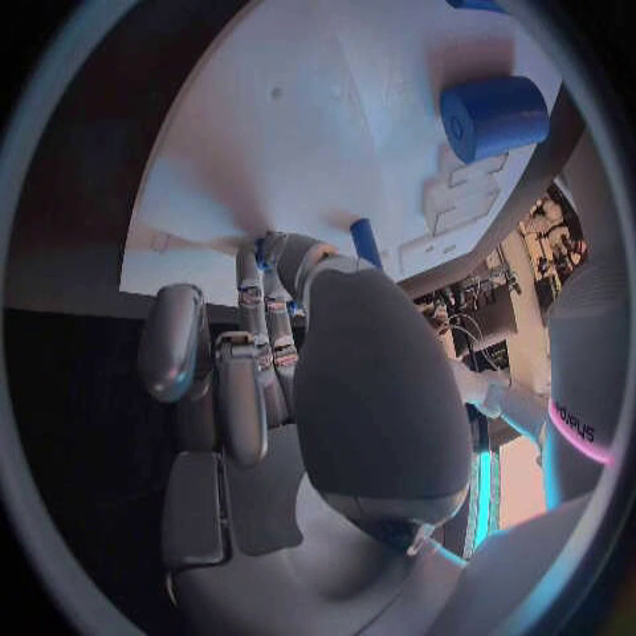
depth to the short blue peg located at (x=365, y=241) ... 11.8 cm.
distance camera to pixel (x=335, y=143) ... 7.0 cm.
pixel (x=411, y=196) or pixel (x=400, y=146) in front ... Pixel (x=400, y=146).
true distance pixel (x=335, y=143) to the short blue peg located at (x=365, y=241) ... 6.0 cm.
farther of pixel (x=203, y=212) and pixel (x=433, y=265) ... Pixel (x=433, y=265).
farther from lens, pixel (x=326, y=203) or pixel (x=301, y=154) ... Pixel (x=326, y=203).
